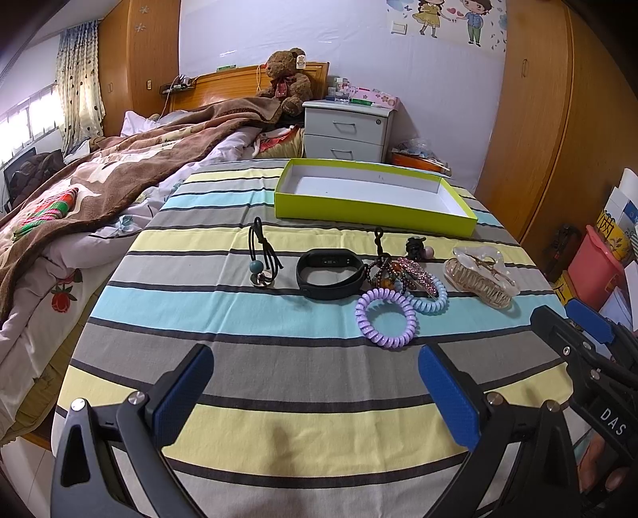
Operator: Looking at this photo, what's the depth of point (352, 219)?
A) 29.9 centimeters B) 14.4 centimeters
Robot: A)
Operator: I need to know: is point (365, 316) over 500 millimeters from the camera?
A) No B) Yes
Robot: A)
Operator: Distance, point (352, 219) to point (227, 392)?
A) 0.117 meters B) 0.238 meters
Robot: B)
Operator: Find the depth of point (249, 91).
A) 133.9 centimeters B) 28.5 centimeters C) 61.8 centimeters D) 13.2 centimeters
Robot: A)
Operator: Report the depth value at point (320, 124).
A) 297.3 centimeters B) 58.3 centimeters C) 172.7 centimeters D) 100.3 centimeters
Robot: D)
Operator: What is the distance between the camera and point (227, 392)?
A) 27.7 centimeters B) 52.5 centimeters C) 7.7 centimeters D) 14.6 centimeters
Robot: D)
